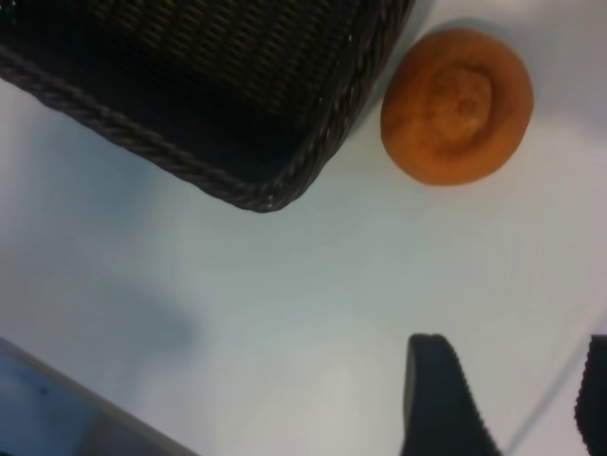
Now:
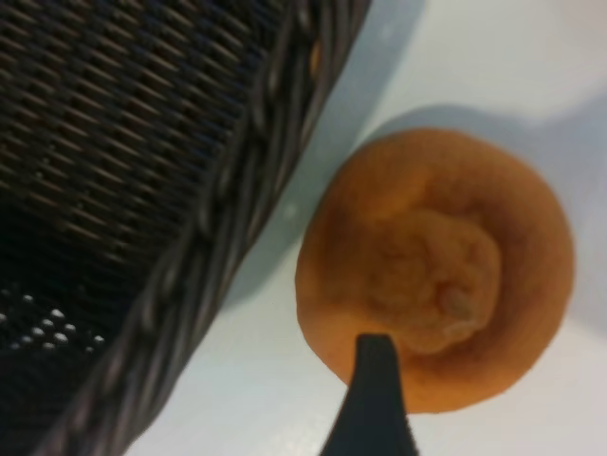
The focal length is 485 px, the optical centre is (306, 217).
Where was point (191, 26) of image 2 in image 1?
out of view
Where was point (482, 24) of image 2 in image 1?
out of view
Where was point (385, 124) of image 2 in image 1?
[431, 30]
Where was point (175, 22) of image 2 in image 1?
out of view
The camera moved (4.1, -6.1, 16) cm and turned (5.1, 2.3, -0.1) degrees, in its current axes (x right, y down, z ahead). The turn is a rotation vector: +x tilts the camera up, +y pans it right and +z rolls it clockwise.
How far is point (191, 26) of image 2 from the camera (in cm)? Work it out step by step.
Match in image 1: out of view, so can't triangulate
Depth by eye ≈ 19.0 cm
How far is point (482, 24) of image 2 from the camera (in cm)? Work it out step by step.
Match in image 1: out of view, so can't triangulate
Depth by eye ≈ 17.7 cm
